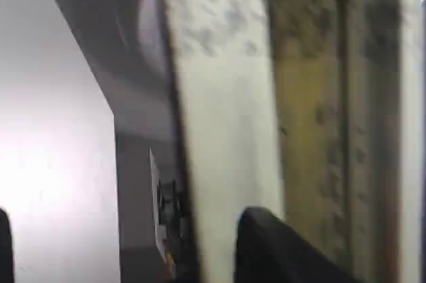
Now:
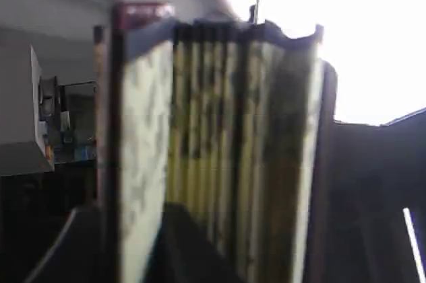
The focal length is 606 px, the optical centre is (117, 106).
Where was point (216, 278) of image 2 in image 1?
on the gripper
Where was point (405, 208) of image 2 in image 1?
out of view
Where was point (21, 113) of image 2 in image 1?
[142, 216]
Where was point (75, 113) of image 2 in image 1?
hidden
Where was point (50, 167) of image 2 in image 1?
[171, 276]
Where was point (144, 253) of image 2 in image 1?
moved
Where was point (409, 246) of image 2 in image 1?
out of view
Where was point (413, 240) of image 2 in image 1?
out of view
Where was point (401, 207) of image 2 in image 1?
out of view
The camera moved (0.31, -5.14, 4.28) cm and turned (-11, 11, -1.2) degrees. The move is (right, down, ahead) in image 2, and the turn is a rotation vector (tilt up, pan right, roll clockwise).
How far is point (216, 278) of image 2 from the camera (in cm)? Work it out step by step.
Match in image 1: it moves with the camera, so can't triangulate
Estimated depth ≈ 8.8 cm
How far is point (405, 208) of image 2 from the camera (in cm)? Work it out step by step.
Match in image 1: out of view, so can't triangulate
Estimated depth ≈ 448.6 cm
